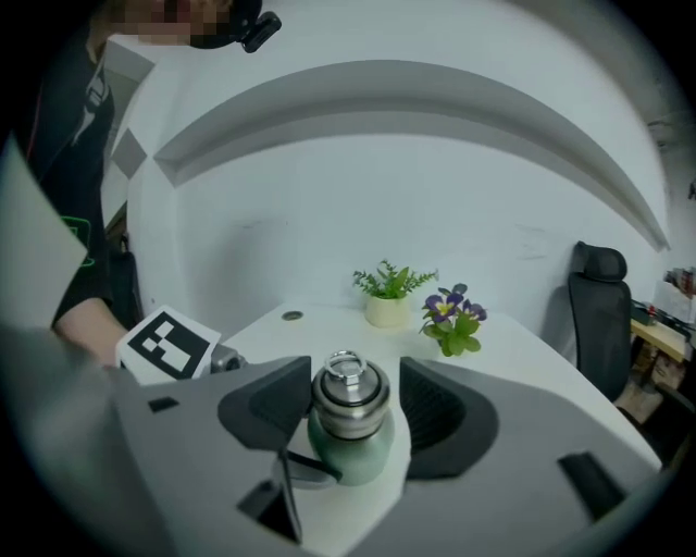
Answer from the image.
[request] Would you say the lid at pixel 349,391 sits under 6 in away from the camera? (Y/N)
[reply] Y
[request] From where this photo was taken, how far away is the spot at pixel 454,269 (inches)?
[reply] 19.1 in
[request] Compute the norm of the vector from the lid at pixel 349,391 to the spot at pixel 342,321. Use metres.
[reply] 0.379 m
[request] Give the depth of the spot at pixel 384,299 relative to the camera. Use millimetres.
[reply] 421 mm
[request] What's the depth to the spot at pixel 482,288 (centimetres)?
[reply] 48.3 cm
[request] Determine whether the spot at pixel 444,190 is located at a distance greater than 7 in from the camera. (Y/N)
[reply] Y
